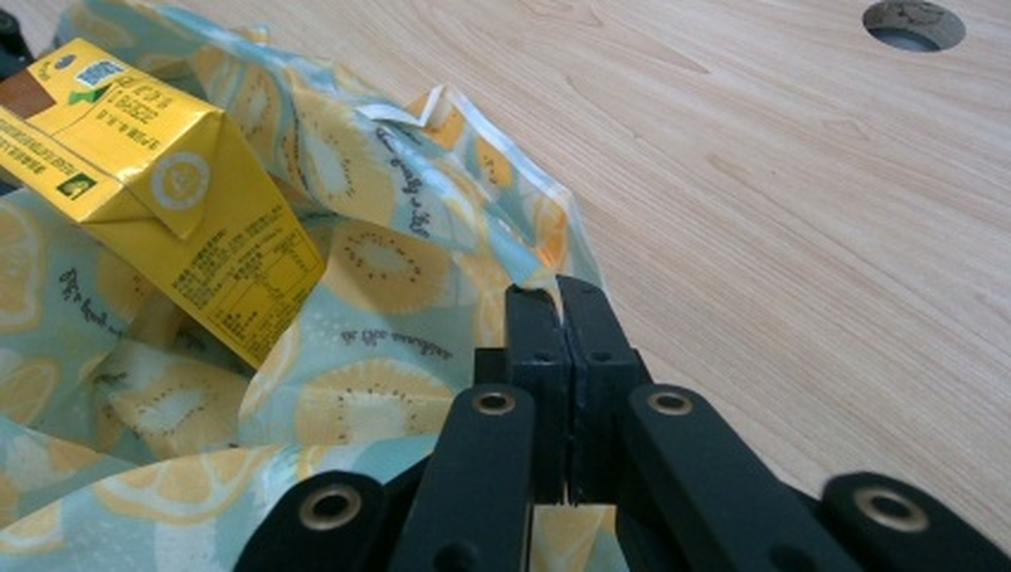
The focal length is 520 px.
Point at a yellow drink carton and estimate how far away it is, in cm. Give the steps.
Pixel: (132, 153)
Opposite edges: (110, 249), (219, 111)
Apparent span = √((219 - 110)² + (249 - 111)²) = 176 px
Physical span ≈ 4.1 cm
Distance = focal length × physical span / apparent span = 520 × 4.1 / 176 = 12.1 cm
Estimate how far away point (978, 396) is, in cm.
17.7
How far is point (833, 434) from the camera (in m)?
0.174
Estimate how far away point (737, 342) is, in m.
0.194
